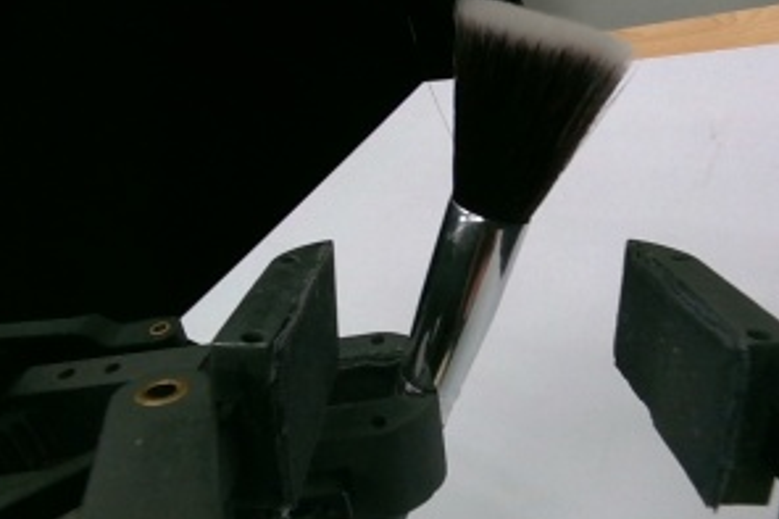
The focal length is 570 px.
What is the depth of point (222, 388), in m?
0.070
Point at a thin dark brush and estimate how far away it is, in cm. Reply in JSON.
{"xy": [540, 67], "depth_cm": 8.3}
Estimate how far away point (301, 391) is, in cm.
7.6
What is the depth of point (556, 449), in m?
0.240
